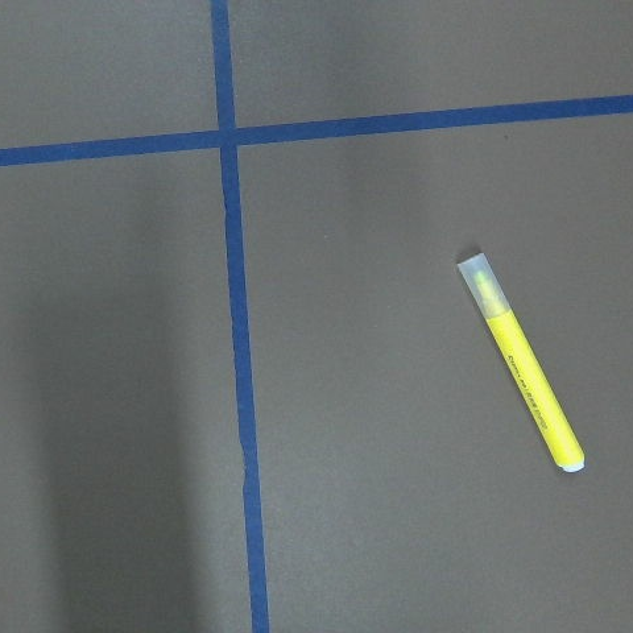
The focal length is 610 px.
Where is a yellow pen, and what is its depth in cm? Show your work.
Position in the image: (479, 276)
Endpoints: (469, 258), (576, 470)
Size in pixels = sqrt((576 - 469)^2 + (470 - 258)^2) = 237 px
Physical size ≈ 13.5 cm
Distance = focal length * physical size / size in pixels = 610 * 13.5 / 237 = 34.7 cm
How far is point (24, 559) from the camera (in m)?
0.373
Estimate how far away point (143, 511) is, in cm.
36.9
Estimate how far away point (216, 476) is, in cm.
36.6
